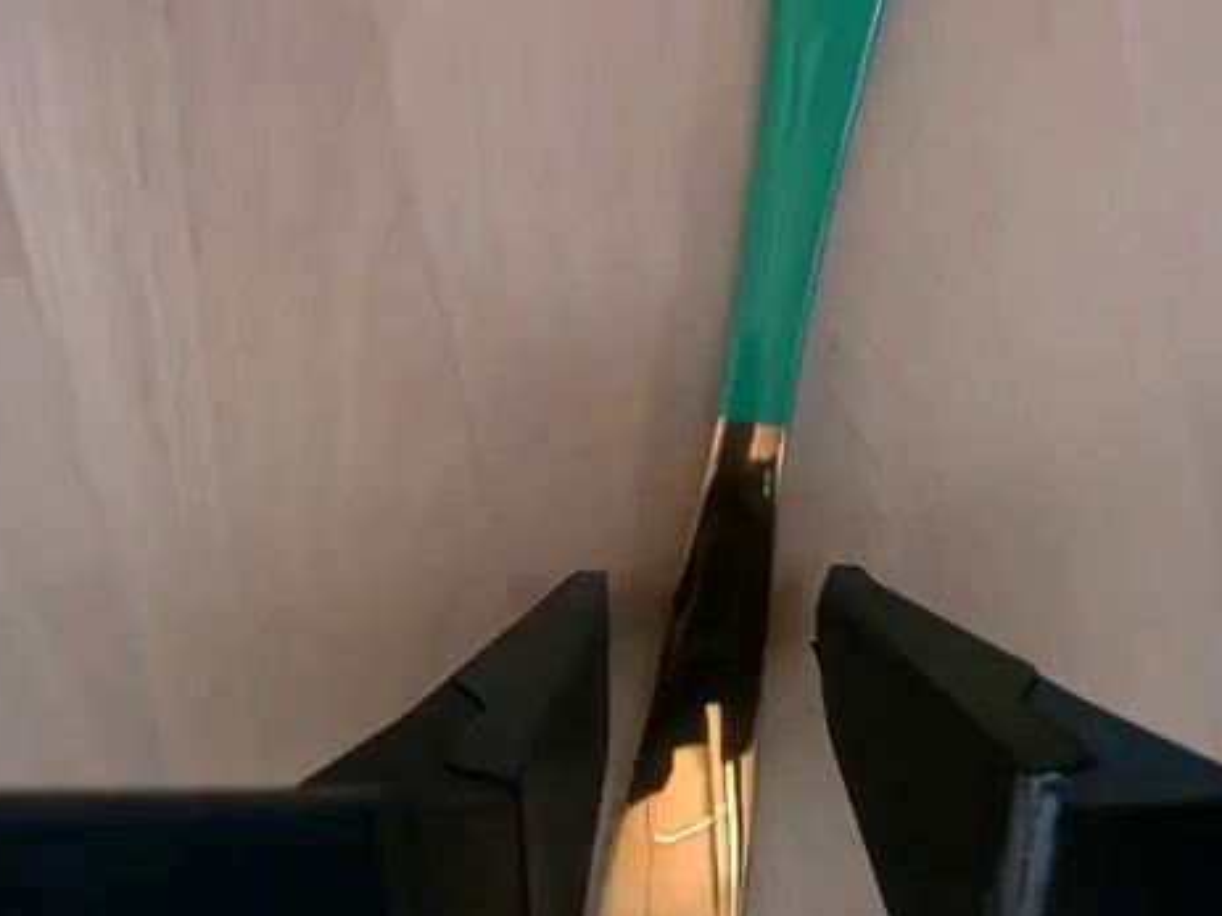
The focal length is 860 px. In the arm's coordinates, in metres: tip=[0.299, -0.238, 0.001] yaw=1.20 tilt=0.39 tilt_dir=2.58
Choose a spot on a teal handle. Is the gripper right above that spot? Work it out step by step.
Teal handle: pixel (811, 75)
Going straight down, the gripper lands at: (708, 613)
Offset right in the picture ≈ 0.013 m
Offset up in the picture ≈ 0.071 m
Picture right, in the arm's axes = (cos(yaw), sin(yaw)) = (cos(1.20), sin(1.20)) = (0.362, 0.932)
Picture up, in the arm's axes = (-sin(yaw), cos(yaw)) = (-0.932, 0.362)
Move = offset right × picture right + offset up × picture up = 0.013 × (0.362, 0.932) + 0.071 × (-0.932, 0.362) = (-0.061, 0.038) m
Target = tip + move = (0.299, -0.238) + (-0.061, 0.038) = (0.238, -0.200) m
Length of the move = √((-0.061)² + 0.038²) = 0.072 m
Lined up (within 0.02 m)? 0.072 ≥ 0.02, so no
